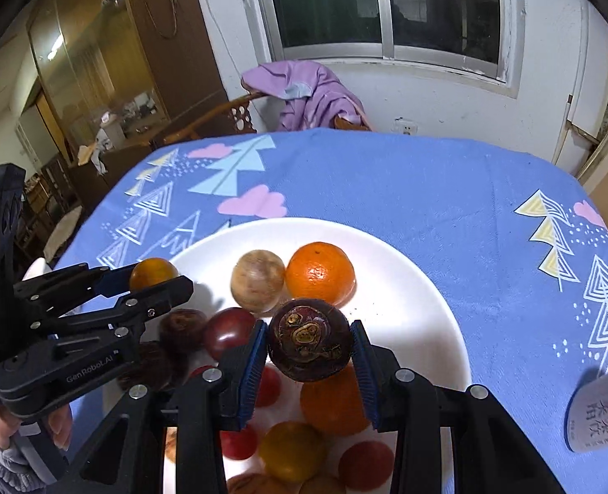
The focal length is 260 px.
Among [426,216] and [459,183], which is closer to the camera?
[426,216]

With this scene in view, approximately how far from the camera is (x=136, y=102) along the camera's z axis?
3.709 ft

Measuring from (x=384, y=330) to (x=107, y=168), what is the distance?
138.8cm

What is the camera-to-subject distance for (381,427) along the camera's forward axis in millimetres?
60

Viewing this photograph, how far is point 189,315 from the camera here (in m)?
0.168

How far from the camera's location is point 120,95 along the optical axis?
1064 mm

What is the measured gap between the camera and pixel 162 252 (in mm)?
265

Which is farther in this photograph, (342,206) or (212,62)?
(212,62)

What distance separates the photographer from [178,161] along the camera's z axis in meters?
0.405

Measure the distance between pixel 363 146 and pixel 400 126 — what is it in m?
0.912

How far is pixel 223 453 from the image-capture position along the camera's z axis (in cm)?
10.8

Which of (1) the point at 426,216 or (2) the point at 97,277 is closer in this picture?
(2) the point at 97,277

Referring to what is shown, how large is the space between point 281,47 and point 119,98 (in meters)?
1.036

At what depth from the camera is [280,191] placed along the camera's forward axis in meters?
0.285

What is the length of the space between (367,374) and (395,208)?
0.195m

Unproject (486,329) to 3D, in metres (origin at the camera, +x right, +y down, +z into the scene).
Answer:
(0.141, 0.062, 0.153)

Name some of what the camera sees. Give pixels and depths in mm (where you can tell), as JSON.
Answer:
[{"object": "mangosteen", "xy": [309, 339], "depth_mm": 103}, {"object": "can", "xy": [603, 407]}]

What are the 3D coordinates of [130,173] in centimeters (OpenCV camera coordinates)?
(-36.6, -16.1, 43.5)
